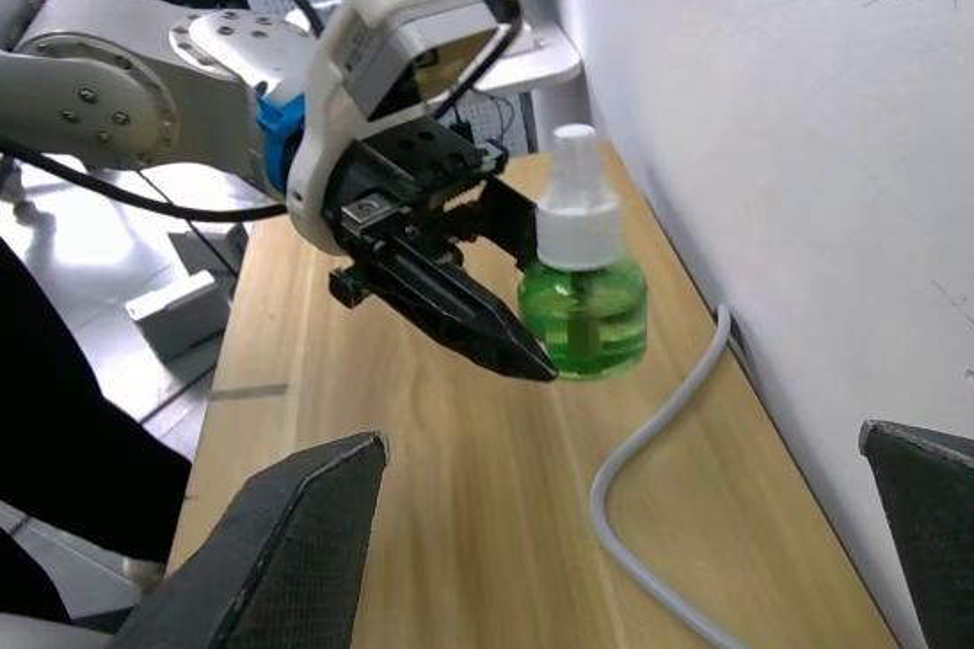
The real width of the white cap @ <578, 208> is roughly 0.9 inches.
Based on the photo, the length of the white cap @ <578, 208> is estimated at 1.7 inches.
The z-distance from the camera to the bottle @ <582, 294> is 8.8 inches.
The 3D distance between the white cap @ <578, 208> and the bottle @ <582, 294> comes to 1.1 inches.
